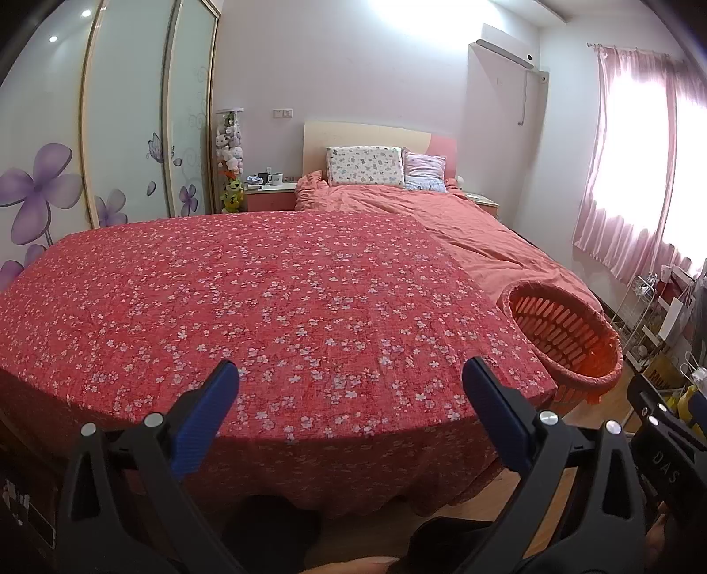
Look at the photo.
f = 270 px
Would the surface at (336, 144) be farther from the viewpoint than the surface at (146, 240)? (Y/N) Y
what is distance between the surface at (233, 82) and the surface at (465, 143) ~7.4 feet
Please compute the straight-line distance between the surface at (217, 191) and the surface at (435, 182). ~6.3 feet
